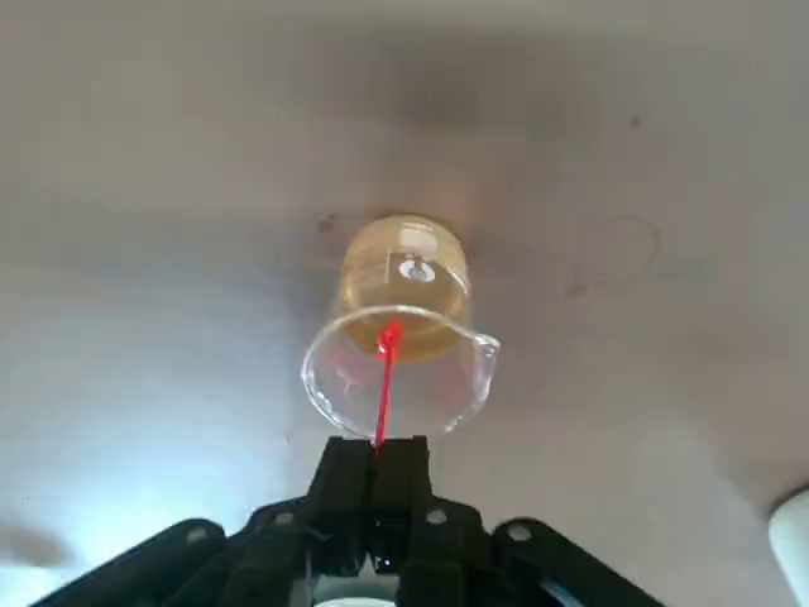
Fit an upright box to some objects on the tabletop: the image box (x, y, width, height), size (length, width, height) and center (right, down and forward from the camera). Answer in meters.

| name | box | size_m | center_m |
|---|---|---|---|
| clear glass beaker | [301, 215, 198, 223] | [0.074, 0.073, 0.091] | [0.000, 0.006, 0.244] |

